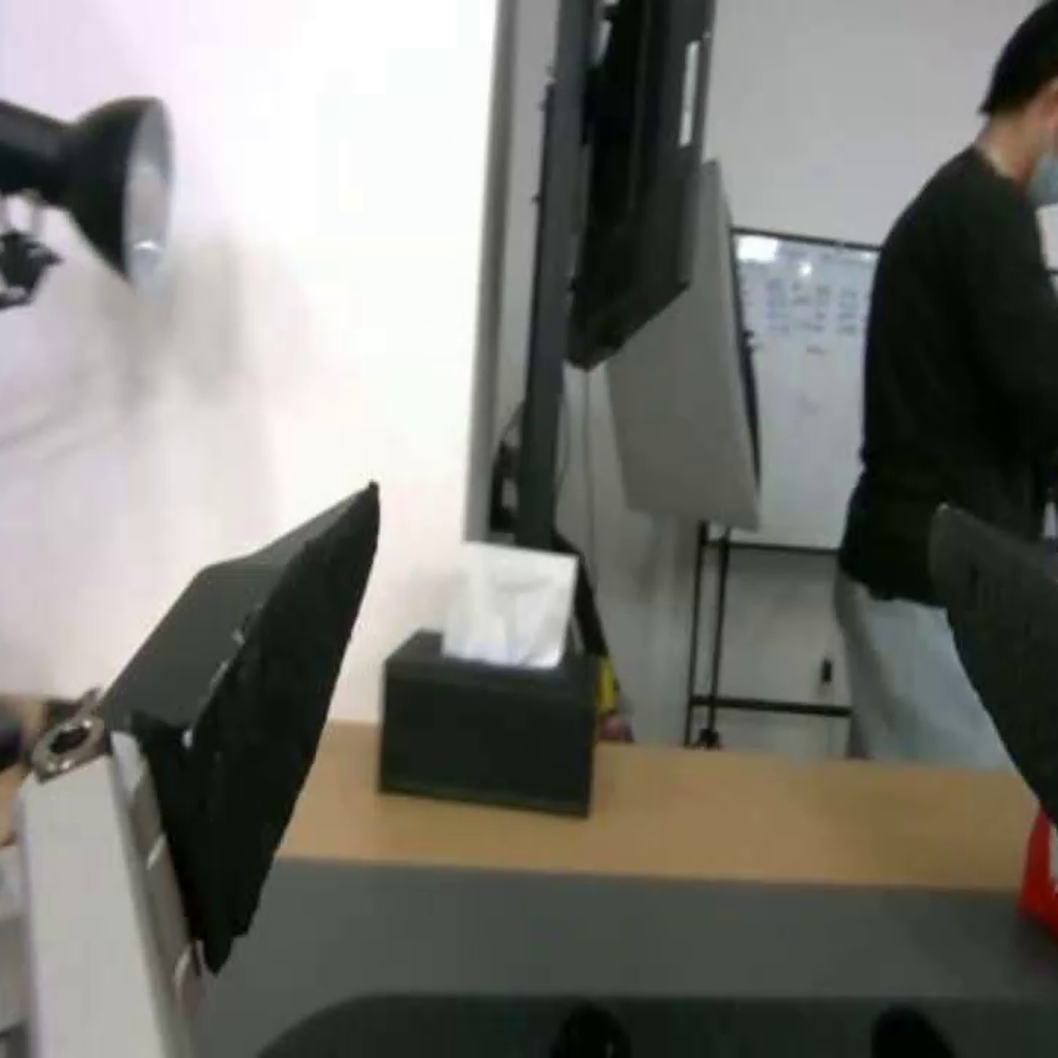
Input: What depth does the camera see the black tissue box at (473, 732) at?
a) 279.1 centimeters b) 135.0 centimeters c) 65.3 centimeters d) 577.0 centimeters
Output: c)
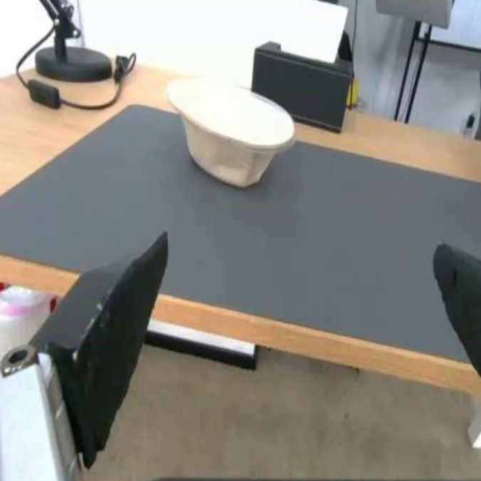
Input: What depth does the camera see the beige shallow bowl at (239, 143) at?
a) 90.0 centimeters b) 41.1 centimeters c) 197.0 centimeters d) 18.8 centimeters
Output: b)
